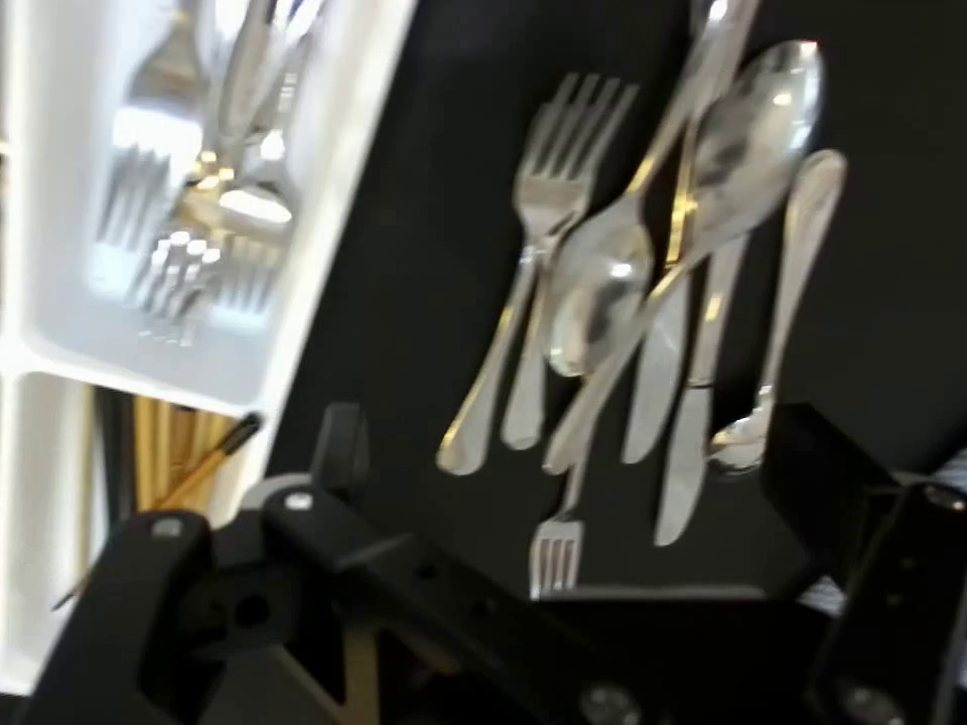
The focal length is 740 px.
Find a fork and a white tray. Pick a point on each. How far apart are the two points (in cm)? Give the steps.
Fork: at (157, 134), depth ≈ 25.4 cm
White tray: at (58, 340), depth ≈ 27.2 cm
Gap in the image plane ≈ 8.3 cm
Depth gap = 27.2 - 25.4 = 1.8 cm
Total distance = sqrt(gap in the image plane^2 + depth gap^2) = sqrt(8.3^2 + 1.8^2) = 8.5 cm
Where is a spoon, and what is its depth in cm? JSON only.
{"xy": [756, 124], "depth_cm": 25.4}
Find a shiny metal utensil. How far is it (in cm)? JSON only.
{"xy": [738, 441], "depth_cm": 35.0}
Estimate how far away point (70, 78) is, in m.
0.233
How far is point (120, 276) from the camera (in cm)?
28.2
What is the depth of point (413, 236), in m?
0.288
